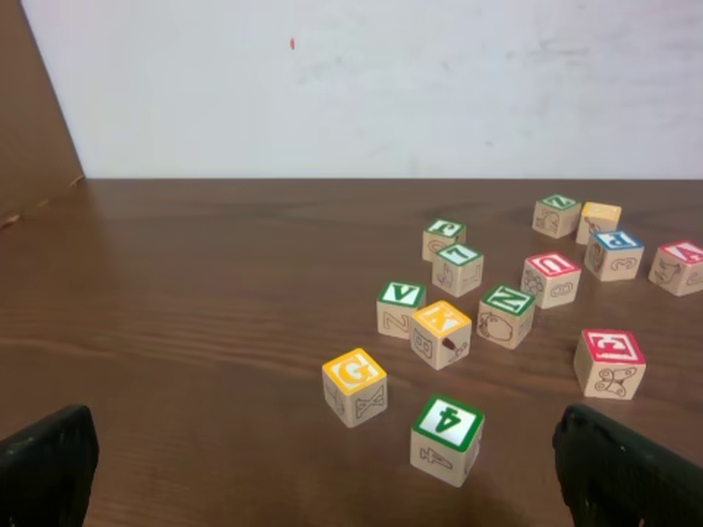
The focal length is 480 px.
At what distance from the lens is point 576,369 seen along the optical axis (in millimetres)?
319

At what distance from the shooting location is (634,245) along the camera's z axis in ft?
1.289

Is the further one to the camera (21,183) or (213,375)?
(21,183)

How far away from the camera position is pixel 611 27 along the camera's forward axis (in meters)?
0.500

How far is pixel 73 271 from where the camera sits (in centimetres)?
46.7

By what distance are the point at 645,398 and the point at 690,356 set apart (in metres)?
0.059

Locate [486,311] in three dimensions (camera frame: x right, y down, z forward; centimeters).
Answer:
(9.4, 3.3, 34.0)

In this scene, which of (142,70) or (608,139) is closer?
(608,139)

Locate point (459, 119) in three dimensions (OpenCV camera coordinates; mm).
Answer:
(127, -172, 574)

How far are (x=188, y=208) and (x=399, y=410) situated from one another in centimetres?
39.8

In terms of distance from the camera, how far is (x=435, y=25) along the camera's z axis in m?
0.524

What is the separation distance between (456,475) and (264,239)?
320 millimetres

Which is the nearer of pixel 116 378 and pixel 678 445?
pixel 678 445

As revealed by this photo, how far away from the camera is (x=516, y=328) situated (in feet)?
1.082

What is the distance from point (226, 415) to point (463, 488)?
0.491 feet

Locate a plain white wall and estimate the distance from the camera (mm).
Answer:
(437, 88), 559 mm

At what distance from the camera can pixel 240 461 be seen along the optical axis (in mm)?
273

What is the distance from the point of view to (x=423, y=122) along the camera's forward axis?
58.3 cm
